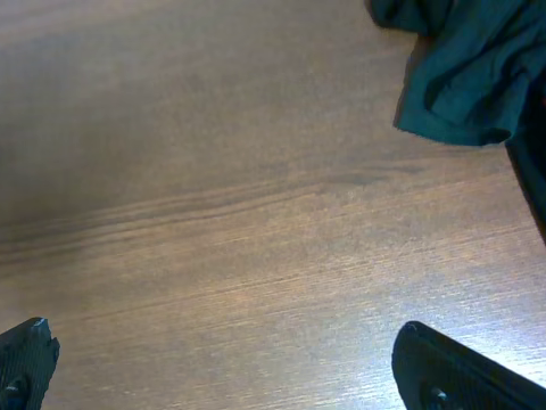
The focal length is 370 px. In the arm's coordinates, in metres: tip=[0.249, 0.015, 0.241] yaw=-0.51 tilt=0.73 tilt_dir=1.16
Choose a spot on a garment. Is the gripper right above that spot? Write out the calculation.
Garment: at (497, 90)
Where the gripper would land: (248, 324)
Offset right in the image ≈ 0.238 m
Offset up in the image ≈ 0.210 m
Image right, in the arm's axes = (cos(yaw), sin(yaw)) = (cos(-0.51), sin(-0.51)) = (0.873, -0.488)
Image up, in the arm's axes = (-sin(yaw), cos(yaw)) = (0.488, 0.873)
Move = offset right · image right + offset up · image up = 0.238 · (0.873, -0.488) + 0.210 · (0.488, 0.873) = (0.310, 0.067) m
Target = tip + move = (0.249, 0.015) + (0.310, 0.067) = (0.559, 0.082) m
Length of the move = √(0.310² + 0.067²) = 0.317 m
Lined up (within 0.02 m)? 0.317 ≥ 0.02, so no
